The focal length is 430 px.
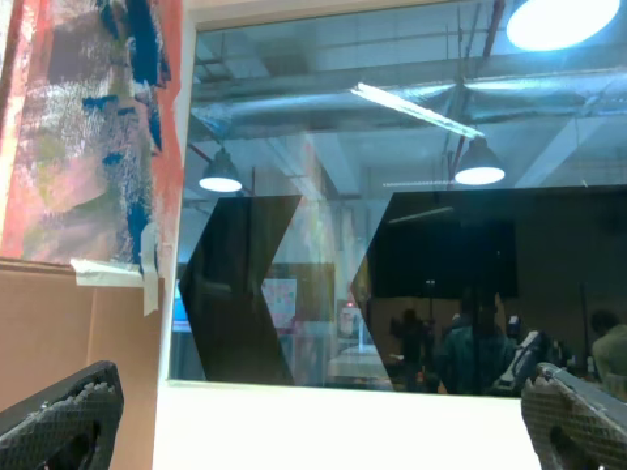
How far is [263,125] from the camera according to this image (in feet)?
3.276

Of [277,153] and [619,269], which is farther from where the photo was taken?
[277,153]

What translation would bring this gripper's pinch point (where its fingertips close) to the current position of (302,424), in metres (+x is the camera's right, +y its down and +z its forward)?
(-0.022, 0.350, 0.759)

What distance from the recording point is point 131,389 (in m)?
0.830

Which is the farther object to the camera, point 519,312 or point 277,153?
point 277,153

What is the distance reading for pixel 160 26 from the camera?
36.88 inches

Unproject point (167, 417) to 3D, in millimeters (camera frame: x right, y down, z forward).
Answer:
(-314, 393, 914)

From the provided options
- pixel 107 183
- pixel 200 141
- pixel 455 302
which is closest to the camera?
pixel 107 183

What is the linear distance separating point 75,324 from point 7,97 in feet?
1.180

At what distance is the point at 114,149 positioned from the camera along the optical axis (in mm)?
803

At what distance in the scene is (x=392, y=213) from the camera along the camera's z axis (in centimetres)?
90.7

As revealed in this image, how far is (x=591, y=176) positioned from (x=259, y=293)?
72.9 cm

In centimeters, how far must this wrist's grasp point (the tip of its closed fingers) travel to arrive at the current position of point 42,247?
69.2

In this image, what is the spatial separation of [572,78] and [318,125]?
54.8 centimetres

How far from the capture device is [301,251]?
36.79 inches

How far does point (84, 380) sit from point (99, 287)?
74.9 centimetres

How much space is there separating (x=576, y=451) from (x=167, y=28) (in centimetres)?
109.0

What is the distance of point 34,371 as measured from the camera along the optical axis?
62.7 centimetres

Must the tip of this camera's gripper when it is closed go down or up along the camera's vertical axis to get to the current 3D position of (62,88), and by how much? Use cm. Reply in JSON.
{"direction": "up", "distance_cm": 27.4}

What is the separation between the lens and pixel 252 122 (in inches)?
39.59

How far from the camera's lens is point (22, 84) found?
626 mm

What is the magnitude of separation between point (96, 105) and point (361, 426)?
2.562 ft

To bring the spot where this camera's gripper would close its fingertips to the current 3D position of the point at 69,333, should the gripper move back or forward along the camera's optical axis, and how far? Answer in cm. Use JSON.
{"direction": "forward", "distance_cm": 59.6}

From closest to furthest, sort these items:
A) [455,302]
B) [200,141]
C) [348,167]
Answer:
1. [455,302]
2. [348,167]
3. [200,141]

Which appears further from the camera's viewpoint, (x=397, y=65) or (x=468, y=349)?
(x=397, y=65)

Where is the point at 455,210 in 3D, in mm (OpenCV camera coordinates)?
(296, -51, 882)

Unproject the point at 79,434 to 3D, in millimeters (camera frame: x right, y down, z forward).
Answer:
(-47, 40, 84)
